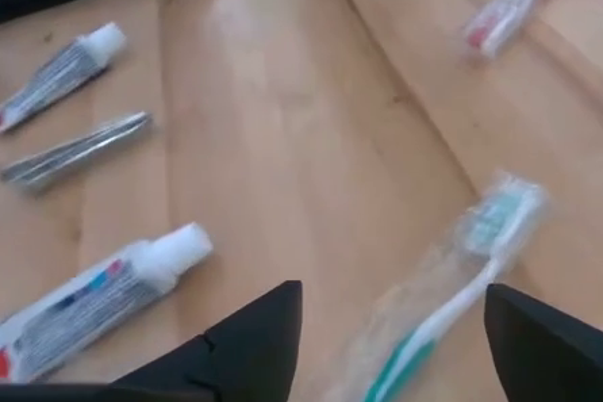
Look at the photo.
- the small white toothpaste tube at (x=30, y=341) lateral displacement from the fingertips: Left by 142 mm
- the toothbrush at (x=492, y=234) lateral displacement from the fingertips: Right by 38 mm
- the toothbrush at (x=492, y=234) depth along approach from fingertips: 56 mm
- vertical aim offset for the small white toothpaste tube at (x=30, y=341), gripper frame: Down by 49 mm
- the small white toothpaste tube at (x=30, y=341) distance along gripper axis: 50 mm
